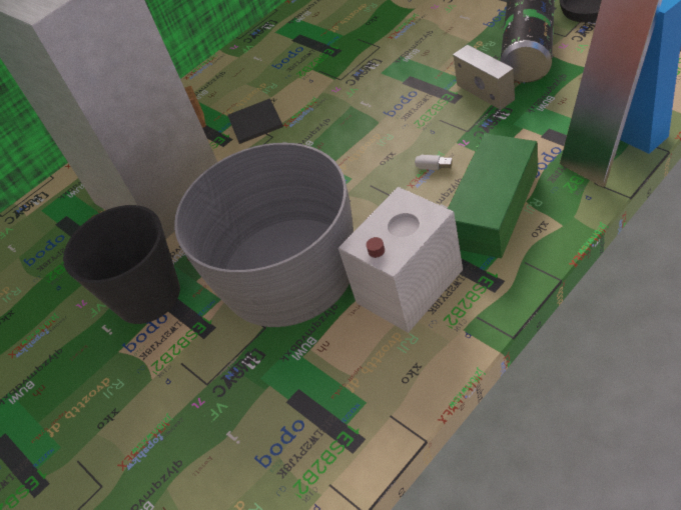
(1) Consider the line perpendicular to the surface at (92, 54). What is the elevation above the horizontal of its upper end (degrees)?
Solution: 0
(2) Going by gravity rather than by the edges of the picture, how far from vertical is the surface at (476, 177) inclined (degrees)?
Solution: 90
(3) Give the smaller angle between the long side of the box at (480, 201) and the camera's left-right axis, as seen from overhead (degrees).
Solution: 64
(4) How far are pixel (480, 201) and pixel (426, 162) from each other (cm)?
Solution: 10
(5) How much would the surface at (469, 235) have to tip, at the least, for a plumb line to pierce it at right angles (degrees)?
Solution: 90
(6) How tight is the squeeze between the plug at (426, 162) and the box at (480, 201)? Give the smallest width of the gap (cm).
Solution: 3
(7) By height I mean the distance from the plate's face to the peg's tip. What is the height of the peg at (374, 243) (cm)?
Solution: 1
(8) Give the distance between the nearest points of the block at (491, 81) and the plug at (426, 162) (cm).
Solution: 9
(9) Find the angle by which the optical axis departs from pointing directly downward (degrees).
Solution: 42
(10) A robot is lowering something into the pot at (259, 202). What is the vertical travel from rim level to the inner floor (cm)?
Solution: 9
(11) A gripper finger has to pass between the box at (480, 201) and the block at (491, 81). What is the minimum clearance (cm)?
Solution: 8
